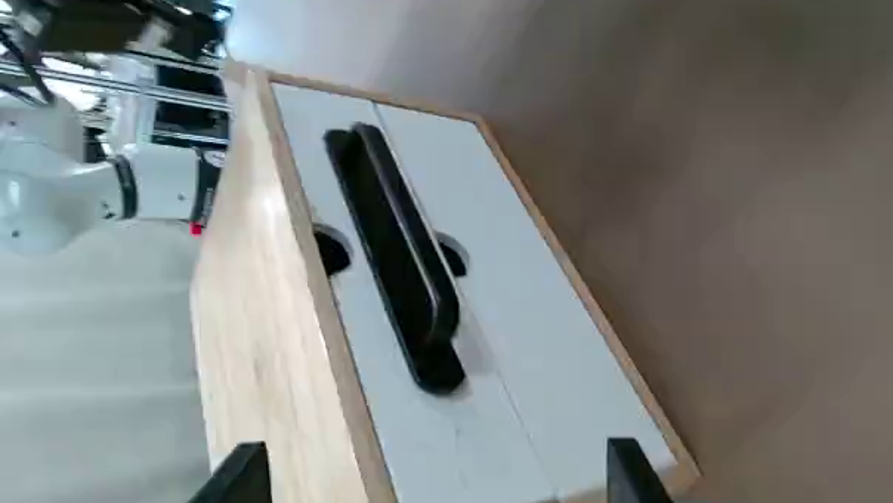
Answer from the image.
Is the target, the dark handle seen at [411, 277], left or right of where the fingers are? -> left
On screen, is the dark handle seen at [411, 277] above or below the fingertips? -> above
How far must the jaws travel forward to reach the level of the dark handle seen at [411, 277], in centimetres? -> 15.3
